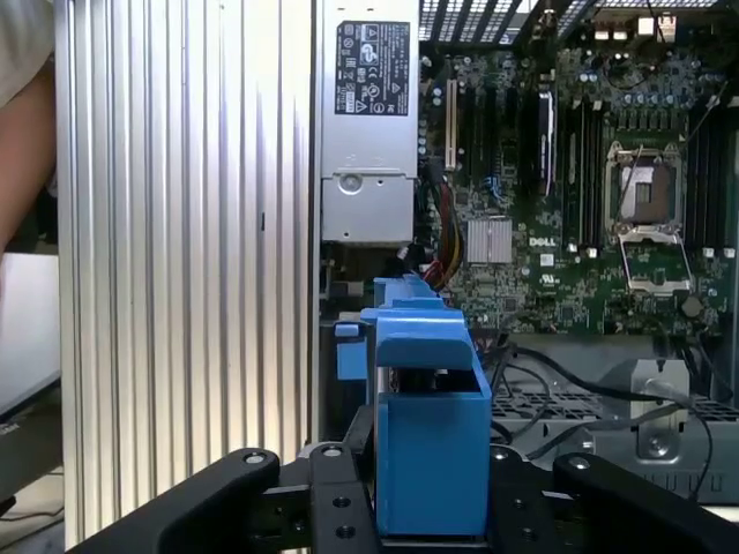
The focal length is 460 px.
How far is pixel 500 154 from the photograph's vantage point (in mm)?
452

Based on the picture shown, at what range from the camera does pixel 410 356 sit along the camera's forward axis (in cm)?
9.8

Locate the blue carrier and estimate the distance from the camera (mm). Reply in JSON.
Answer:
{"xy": [427, 428], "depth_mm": 97}

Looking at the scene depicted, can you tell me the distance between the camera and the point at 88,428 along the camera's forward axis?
18.91 inches

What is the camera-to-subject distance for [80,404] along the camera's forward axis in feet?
1.592

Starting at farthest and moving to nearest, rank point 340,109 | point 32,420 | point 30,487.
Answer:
point 30,487, point 32,420, point 340,109

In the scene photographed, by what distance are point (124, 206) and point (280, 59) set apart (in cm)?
22.4

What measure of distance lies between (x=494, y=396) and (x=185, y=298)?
0.333 m

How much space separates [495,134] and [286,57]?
0.231 m

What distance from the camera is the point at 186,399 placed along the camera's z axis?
1.578ft

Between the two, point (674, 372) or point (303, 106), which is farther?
point (303, 106)

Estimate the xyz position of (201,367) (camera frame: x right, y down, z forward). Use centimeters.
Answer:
(-17.5, 8.9, 47.8)

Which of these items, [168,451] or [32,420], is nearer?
[168,451]

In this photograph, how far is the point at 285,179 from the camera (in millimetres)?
478

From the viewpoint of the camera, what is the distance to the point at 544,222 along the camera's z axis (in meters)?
0.456

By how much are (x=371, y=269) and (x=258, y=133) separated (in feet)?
0.612

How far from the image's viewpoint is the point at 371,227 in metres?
0.313

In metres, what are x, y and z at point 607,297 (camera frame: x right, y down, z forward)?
(0.242, 0.014, 0.460)
